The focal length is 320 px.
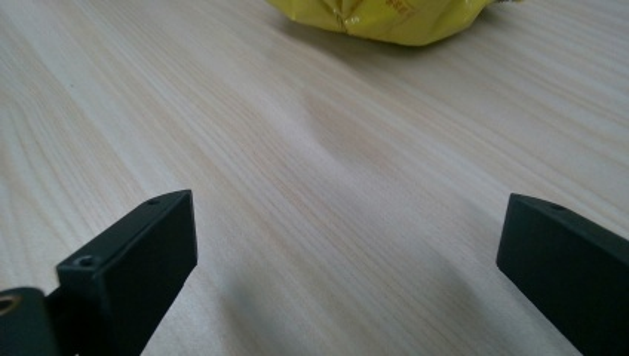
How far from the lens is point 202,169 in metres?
0.134

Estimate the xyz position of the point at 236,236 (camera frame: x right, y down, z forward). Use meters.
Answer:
(-0.029, 0.022, 0.120)

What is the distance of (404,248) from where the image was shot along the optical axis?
116 mm

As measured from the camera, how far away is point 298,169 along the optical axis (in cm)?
13.3

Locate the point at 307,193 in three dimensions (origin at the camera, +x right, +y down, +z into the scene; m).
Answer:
(-0.002, 0.006, 0.127)

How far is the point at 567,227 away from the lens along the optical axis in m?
0.066

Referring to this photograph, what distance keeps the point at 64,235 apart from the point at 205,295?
0.062 metres

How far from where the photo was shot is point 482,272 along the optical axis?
0.111 meters

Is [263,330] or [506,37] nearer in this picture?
[263,330]

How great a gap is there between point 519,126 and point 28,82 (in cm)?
23.5

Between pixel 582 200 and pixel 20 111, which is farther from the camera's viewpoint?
pixel 20 111

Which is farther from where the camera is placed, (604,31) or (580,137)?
(604,31)

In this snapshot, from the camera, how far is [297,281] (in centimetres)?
11.2

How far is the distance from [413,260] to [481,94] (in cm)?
8.7

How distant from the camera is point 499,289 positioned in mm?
108

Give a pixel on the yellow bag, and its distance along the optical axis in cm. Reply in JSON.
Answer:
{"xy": [386, 15], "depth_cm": 13.5}

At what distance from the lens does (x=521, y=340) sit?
10.1 cm
